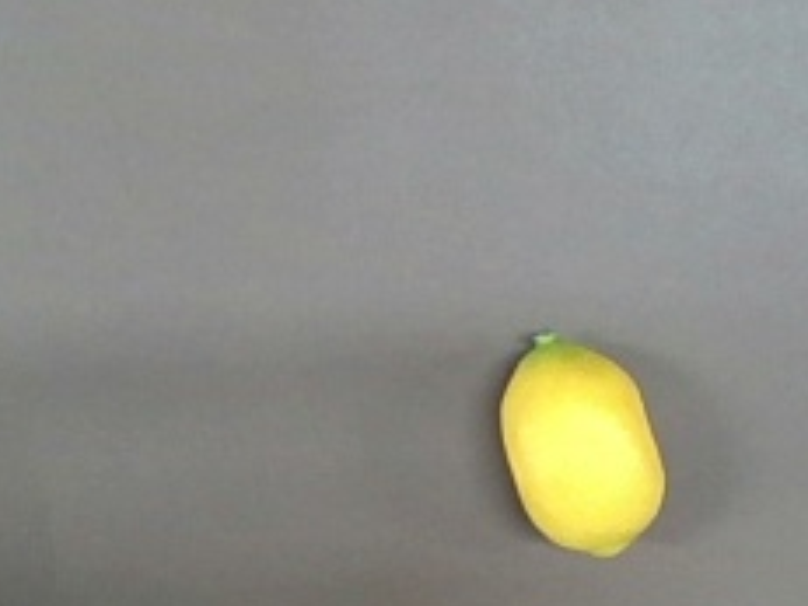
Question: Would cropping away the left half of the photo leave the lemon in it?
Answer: yes

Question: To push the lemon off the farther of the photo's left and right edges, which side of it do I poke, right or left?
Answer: right

